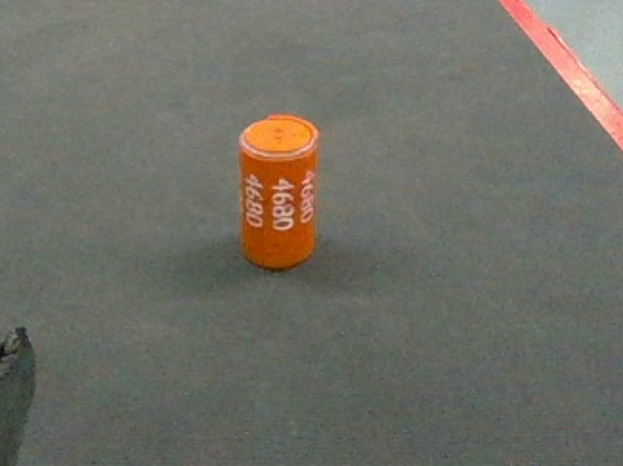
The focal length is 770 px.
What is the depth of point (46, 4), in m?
0.901
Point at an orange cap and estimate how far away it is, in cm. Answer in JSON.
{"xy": [279, 191], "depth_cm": 43.0}
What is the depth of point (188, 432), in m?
0.352
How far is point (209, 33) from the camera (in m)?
0.823
